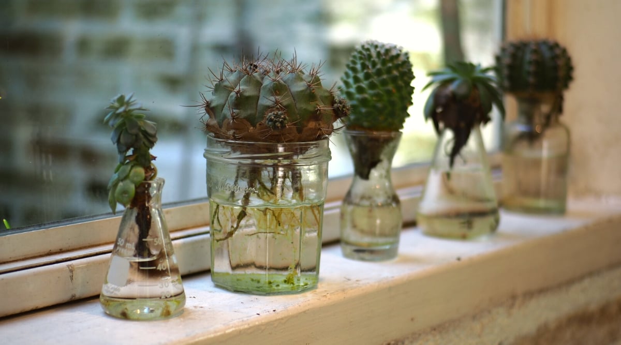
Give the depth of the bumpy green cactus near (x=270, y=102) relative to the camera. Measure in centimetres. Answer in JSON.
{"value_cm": 62}

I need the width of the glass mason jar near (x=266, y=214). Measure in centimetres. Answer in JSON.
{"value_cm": 7}

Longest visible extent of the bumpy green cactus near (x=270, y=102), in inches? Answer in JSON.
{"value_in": 4}

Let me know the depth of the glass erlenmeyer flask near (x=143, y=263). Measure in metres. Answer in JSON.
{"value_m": 0.60}

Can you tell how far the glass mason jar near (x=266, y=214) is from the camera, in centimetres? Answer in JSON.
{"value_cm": 64}

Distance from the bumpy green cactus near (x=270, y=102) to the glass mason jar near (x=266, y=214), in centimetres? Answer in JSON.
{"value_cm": 7}

